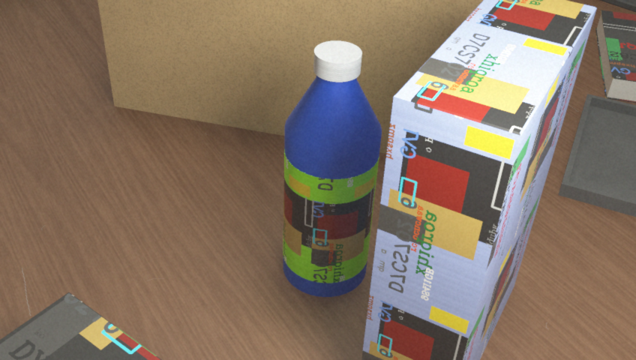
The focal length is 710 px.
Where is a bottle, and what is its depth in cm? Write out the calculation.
Location: (330, 176)
Edges: (284, 166), (376, 171)
Size in the image = √((376 - 284)² + (171 - 166)²) = 92 px
Real size ≈ 6.2 cm
Depth = focal length · real size / size in the image = 710 · 6.2 / 92 = 47.8 cm
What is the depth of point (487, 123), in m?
0.308
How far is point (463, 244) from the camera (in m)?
0.350
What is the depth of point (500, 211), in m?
0.328
